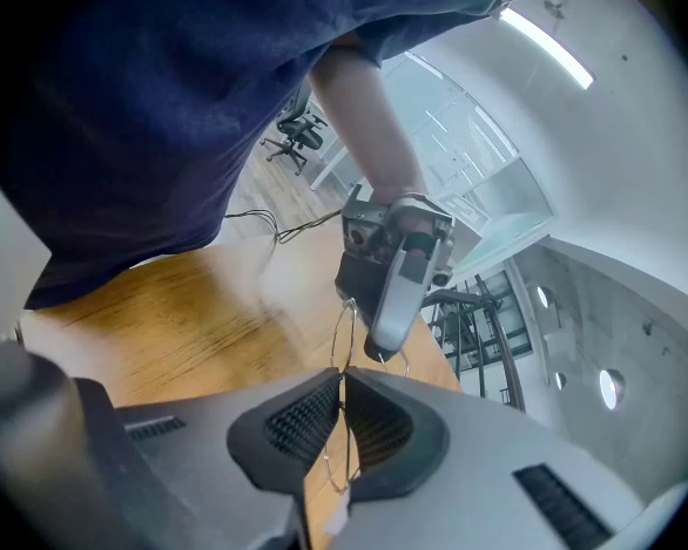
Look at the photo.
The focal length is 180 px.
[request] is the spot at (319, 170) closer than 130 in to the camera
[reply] yes
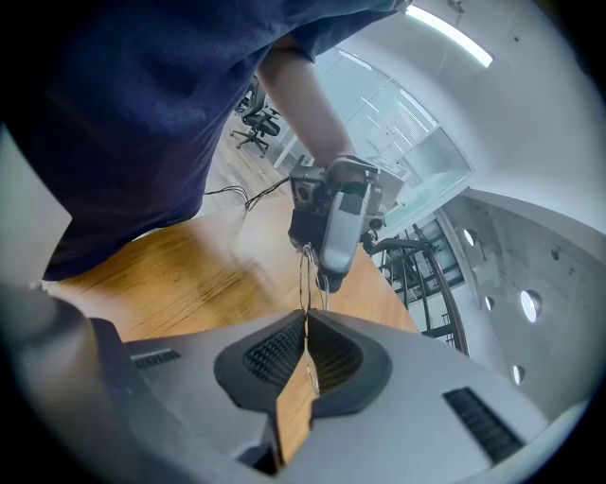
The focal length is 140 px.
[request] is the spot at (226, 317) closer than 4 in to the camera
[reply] no
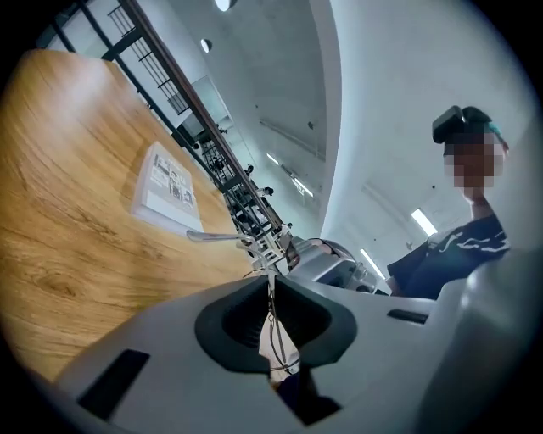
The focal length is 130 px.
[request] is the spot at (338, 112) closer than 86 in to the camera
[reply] yes
